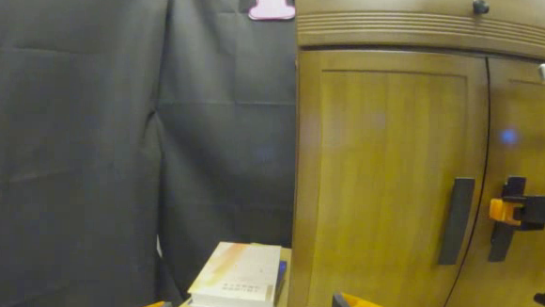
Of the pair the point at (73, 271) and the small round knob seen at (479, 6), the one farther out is the point at (73, 271).
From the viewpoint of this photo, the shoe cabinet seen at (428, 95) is 39 centimeters away.
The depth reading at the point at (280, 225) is 104 centimeters.
